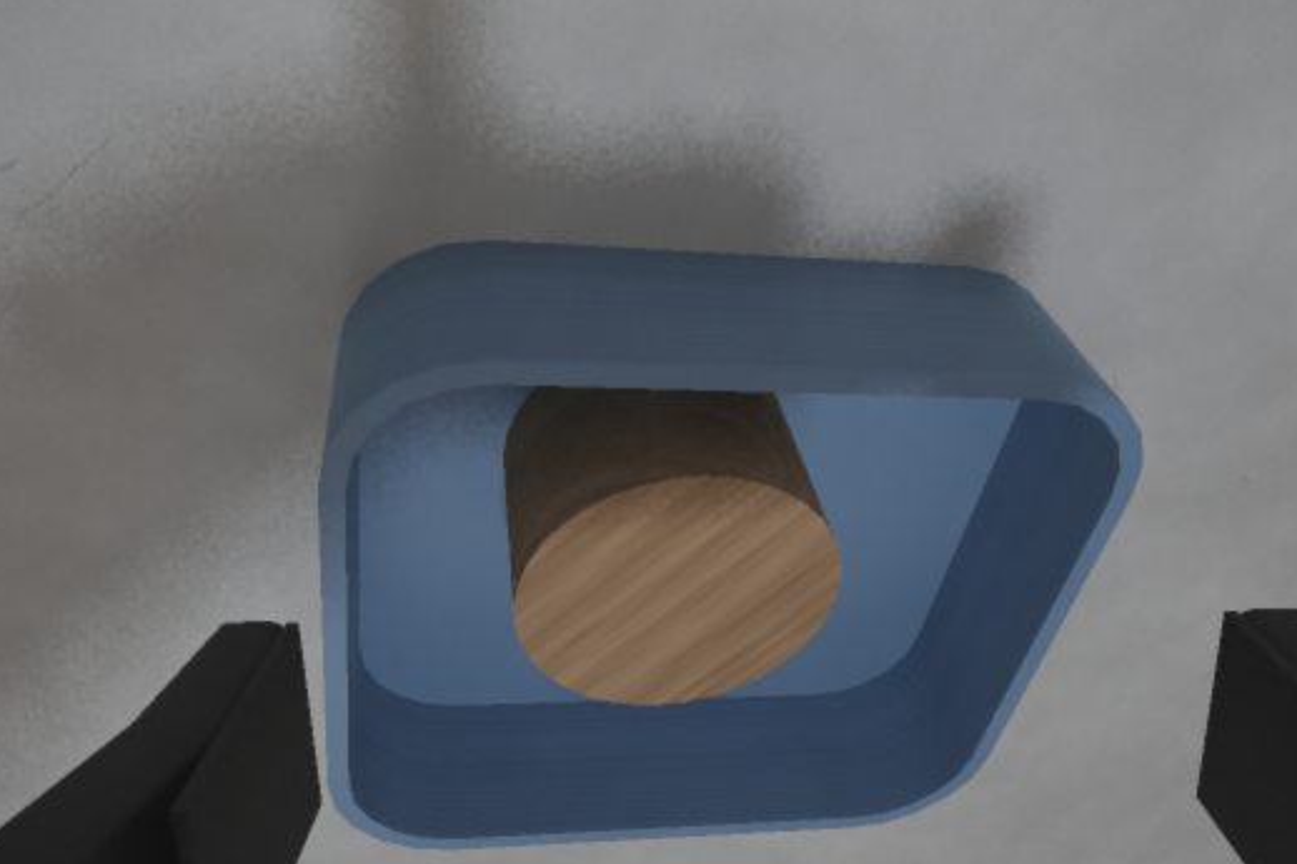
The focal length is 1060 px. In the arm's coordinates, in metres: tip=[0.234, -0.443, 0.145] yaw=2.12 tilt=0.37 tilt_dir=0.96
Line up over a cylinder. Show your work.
Cylinder: at (662, 539)
Spot straight below the gripper: (617, 216)
Error right in the image ≈ 0.001 m
Error up in the image ≈ -0.043 m
Image right, in the arm's axes = (cos(yaw), sin(yaw)) = (cos(2.12), sin(2.12)) = (-0.522, 0.853)
Image up, in the arm's axes = (-sin(yaw), cos(yaw)) = (-0.853, -0.522)
Move = error right * image right + error up * image up = 0.001 * (-0.522, 0.853) + (-0.043) * (-0.853, -0.522) = (0.036, 0.023) m
Target = tip + move = (0.234, -0.443) + (0.036, 0.023) = (0.270, -0.420) m
Length of the move = sqrt(0.036^2 + 0.023^2) = 0.043 m
Lined up already (within 0.02 m)? 0.043 >= 0.02, so no
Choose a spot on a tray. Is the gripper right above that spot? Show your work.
Tray: at (892, 477)
Spot straight below the gripper: (617, 216)
Error right in the image ≈ 0.064 m
Error up in the image ≈ -0.077 m
Image right, in the arm's axes = (cos(yaw), sin(yaw)) = (cos(2.12), sin(2.12)) = (-0.522, 0.853)
Image up, in the arm's axes = (-sin(yaw), cos(yaw)) = (-0.853, -0.522)
Move = error right * image right + error up * image up = 0.064 * (-0.522, 0.853) + (-0.077) * (-0.853, -0.522) = (0.032, 0.095) m
Target = tip + move = (0.234, -0.443) + (0.032, 0.095) = (0.266, -0.348) m
Length of the move = sqrt(0.032^2 + 0.095^2) = 0.100 m
Lined up (within 0.02 m)? 0.100 >= 0.02, so no
